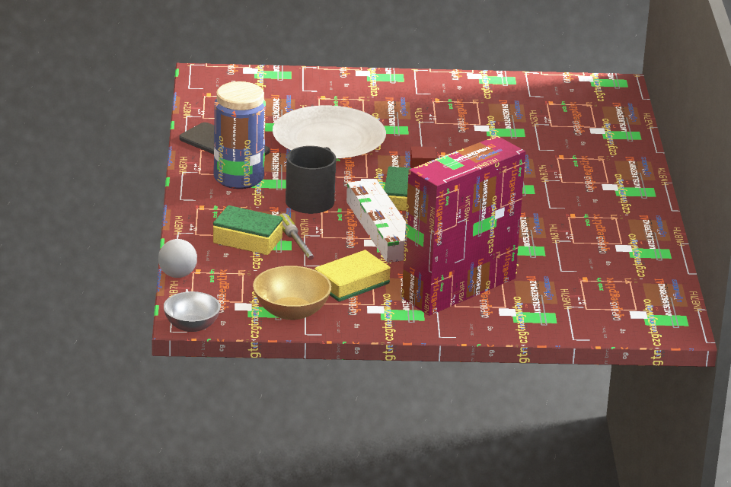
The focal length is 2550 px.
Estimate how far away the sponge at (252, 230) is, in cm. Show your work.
Actual span ≈ 10.4 cm
Endpoints: (213, 222), (281, 237)
Span in pixels = √((281 - 213)² + (237 - 222)²) = 70 px
Distance from the camera = focal length × actual span / span in pixels = 2550 × 10.4 / 70 = 378.9 cm
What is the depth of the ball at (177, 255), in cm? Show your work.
Actual span ≈ 5.5 cm
Endpoints: (177, 239), (177, 277)
Span in pixels = 277 - 239 = 38 px
Distance from the camera = focal length × actual span / span in pixels = 2550 × 5.5 / 38 = 369.1 cm
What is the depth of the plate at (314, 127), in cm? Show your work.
Actual span ≈ 17.9 cm
Endpoints: (276, 120), (383, 140)
Span in pixels = √((383 - 276)² + (140 - 120)²) = 109 px
Distance from the camera = focal length × actual span / span in pixels = 2550 × 17.9 / 109 = 418.8 cm
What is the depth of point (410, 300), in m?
3.69
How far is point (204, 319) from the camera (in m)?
3.58
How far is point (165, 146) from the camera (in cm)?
559.3
